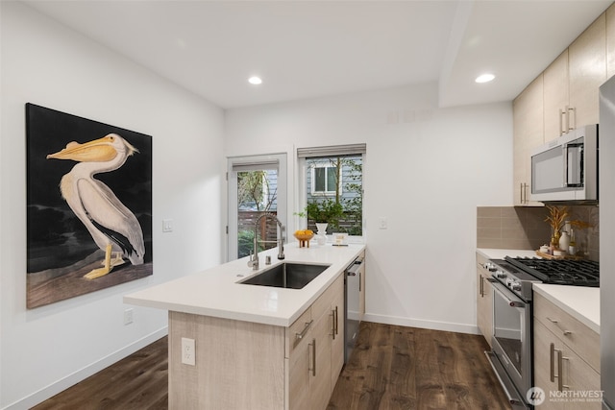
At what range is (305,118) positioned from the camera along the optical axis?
11.6ft

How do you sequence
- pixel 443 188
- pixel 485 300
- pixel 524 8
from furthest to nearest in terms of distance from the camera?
pixel 443 188
pixel 485 300
pixel 524 8

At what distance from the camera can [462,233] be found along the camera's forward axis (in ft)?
9.76

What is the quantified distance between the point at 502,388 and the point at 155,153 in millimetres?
3456

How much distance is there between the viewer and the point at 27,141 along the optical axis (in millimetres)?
1860

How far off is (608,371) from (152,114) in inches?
131

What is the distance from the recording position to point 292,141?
11.8 ft

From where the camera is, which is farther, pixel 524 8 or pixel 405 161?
pixel 405 161

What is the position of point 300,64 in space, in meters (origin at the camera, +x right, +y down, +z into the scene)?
(-0.07, -1.30, 2.69)

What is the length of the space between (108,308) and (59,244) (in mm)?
684

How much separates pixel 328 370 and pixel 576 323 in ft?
4.14

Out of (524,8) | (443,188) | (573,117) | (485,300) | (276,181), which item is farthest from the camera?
(276,181)

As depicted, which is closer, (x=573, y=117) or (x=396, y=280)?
(x=573, y=117)

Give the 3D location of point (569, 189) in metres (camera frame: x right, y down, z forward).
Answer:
(1.45, -0.09, 1.62)

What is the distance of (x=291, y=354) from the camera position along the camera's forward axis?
1191 millimetres

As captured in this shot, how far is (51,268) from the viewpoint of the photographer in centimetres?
197

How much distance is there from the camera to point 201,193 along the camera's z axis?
3.47 m

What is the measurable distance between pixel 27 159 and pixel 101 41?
1.12m

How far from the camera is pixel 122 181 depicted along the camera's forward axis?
8.11ft

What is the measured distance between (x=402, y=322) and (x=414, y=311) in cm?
18

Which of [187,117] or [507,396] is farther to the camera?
[187,117]

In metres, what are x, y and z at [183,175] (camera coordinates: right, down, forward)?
(-1.36, -0.33, 3.18)

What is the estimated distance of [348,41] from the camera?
2.31m
